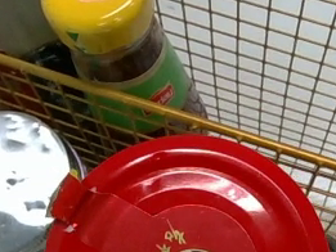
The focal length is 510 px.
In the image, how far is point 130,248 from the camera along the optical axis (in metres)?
0.11

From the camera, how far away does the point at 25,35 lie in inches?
8.03

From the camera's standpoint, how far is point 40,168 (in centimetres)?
18.0

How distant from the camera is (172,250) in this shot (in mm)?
110

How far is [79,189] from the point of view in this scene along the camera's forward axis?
113mm

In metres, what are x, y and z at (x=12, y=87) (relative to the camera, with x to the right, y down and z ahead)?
(-0.059, -0.015, 0.203)

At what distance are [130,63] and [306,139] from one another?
0.23 metres

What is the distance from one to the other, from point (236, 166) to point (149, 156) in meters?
0.02

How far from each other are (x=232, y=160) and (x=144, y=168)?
0.02 metres

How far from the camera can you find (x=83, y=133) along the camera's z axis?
206 millimetres

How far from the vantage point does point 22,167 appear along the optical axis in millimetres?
181

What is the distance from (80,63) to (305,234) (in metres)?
0.10

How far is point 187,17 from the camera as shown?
0.43 metres

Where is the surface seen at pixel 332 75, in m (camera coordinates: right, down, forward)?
(0.128, -0.039, 0.391)

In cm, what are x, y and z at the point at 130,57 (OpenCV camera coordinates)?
(-1.1, -2.1, 16.6)

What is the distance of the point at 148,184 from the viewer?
117 mm

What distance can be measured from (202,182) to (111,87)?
6.8cm

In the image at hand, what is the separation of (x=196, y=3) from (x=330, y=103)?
142 millimetres
